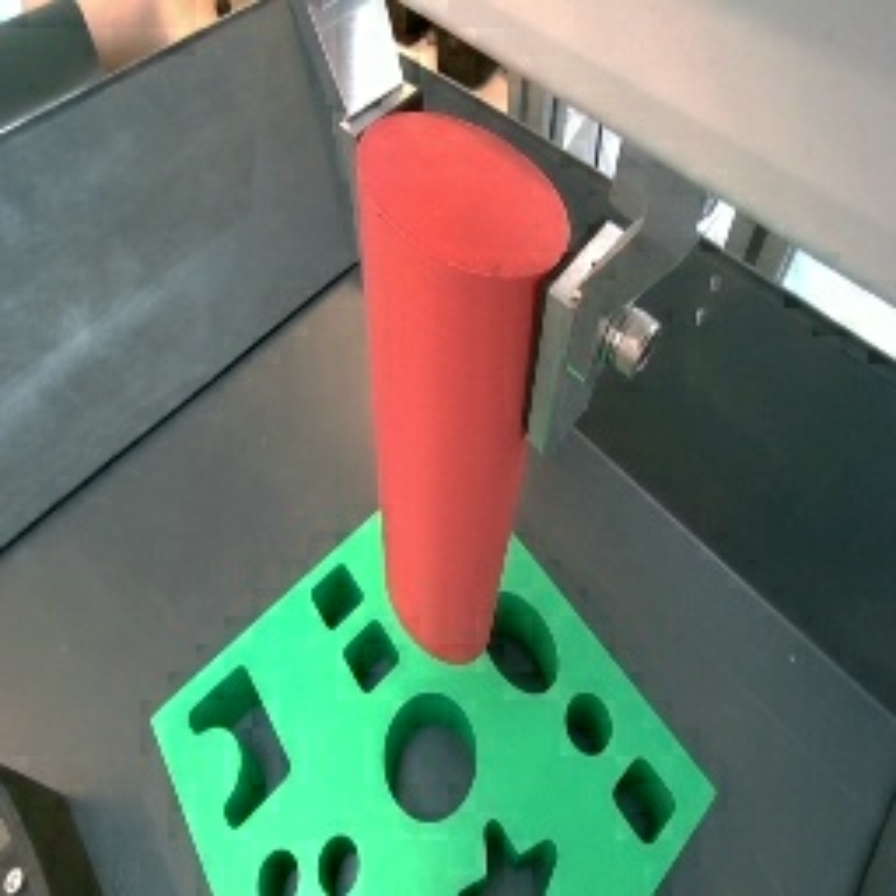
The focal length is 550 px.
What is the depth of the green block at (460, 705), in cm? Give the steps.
True span ≈ 28.2 cm
Opposite edges: (166, 705), (645, 705)
Span in the image = 645 - 166 = 479 px
Distance = focal length × true span / span in the image = 550 × 28.2 / 479 = 32.4 cm
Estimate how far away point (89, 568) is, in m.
0.425
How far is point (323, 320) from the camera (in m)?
0.541
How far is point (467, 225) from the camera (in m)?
0.112
